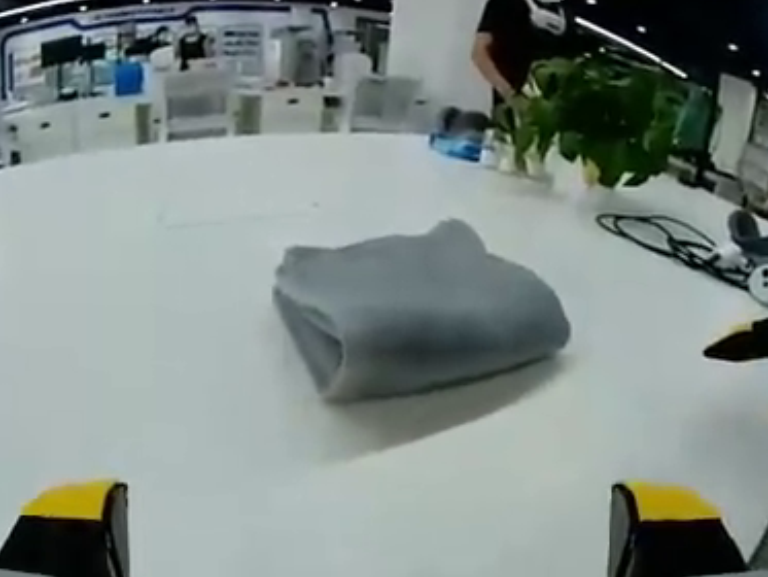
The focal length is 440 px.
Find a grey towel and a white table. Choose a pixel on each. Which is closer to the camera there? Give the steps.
Grey towel: pixel (414, 310), depth ≈ 25.7 cm
White table: pixel (54, 326), depth ≈ 28.3 cm
Comparison: 25.7 < 28.3
Closer: grey towel
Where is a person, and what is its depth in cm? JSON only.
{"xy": [517, 27], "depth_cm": 144.0}
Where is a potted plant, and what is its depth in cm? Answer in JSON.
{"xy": [600, 116], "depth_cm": 66.4}
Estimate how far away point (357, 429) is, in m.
0.245
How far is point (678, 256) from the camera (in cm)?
58.0
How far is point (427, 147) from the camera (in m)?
1.069
